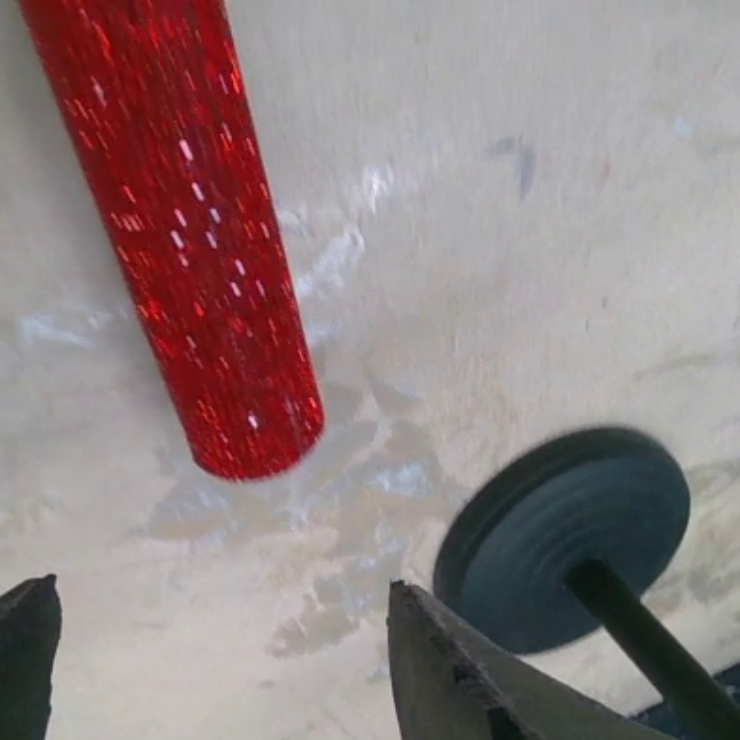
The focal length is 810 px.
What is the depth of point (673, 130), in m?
0.240
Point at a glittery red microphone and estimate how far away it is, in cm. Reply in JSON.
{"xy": [140, 57], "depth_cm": 15.1}
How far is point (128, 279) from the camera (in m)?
0.187
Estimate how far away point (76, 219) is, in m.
0.201
